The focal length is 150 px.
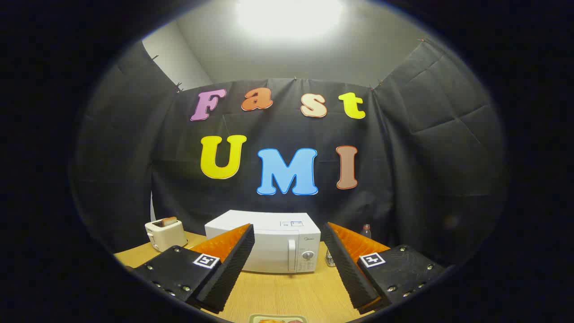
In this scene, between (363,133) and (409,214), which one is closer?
(409,214)

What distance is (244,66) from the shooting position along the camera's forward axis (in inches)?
65.41

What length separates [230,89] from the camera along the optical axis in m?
0.947

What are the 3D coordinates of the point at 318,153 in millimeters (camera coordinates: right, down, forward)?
(164, -93, 866)

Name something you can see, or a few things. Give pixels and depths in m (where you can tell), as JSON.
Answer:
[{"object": "plate", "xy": [278, 319]}, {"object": "vertical handle", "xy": [292, 255], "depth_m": 0.399}, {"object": "wooden table", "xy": [287, 294]}, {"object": "small bottle", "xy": [366, 231], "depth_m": 0.488}, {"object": "white microwave", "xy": [273, 244], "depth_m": 0.406}, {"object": "white toaster", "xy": [165, 234]}]

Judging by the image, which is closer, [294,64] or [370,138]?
[370,138]

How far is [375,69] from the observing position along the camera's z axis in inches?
56.00

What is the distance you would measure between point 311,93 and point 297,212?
93.7 centimetres

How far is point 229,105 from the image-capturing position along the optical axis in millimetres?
916

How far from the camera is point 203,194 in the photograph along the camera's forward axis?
786mm

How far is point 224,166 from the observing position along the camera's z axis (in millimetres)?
835

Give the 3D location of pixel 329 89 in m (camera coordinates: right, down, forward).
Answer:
(0.300, -0.684, 0.953)

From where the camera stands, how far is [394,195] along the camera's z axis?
0.762 meters

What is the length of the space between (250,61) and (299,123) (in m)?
1.785

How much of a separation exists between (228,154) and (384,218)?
1.105 m

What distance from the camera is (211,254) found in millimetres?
79

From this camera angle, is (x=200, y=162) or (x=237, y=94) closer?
(x=200, y=162)

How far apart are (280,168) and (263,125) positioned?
13.49 inches
